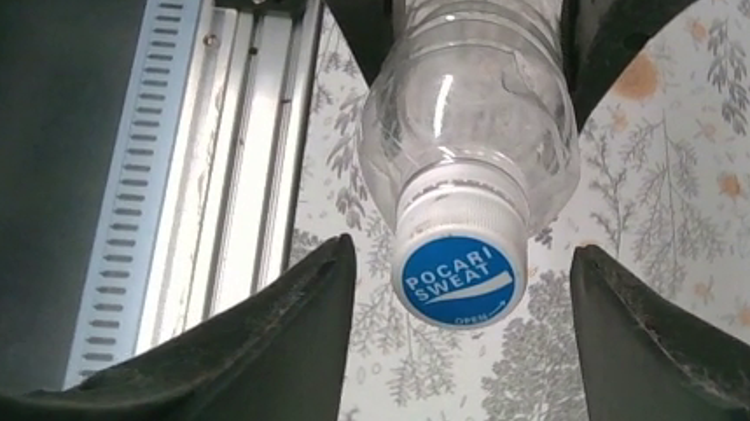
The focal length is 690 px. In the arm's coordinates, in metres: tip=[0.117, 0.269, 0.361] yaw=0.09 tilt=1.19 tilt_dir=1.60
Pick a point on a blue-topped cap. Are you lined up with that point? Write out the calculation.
Blue-topped cap: at (458, 278)
Where the gripper would land if lowered straight down: (462, 258)
Error right in the picture ≈ 0.000 m
Error up in the picture ≈ -0.005 m
Picture right, in the arm's axes = (cos(yaw), sin(yaw)) = (cos(0.09), sin(0.09)) = (0.996, 0.090)
Picture up, in the arm's axes = (-sin(yaw), cos(yaw)) = (-0.090, 0.996)
Move = error right × picture right + error up × picture up = 0.000 × (0.996, 0.090) + (-0.005) × (-0.090, 0.996) = (0.000, -0.005) m
Goal = tip + move = (0.117, 0.269) + (0.000, -0.005) = (0.117, 0.264) m
Distance to move = √(0.000² + (-0.005)²) = 0.005 m
Lined up (within 0.02 m)? 0.005 < 0.02, so yes
